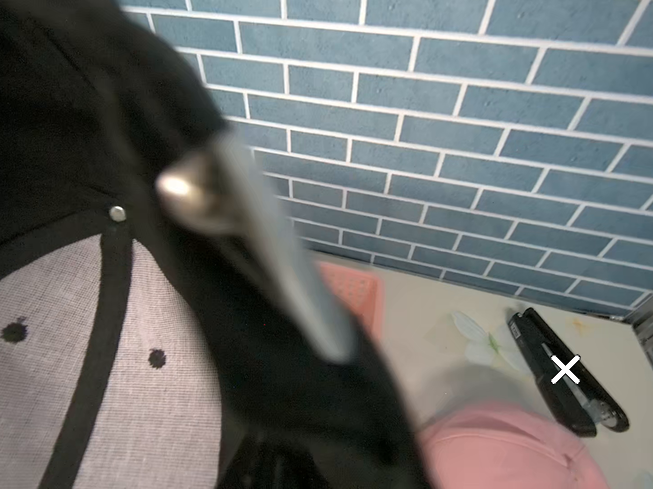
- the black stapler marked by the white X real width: 2.5in
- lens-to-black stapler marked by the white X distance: 15.6in
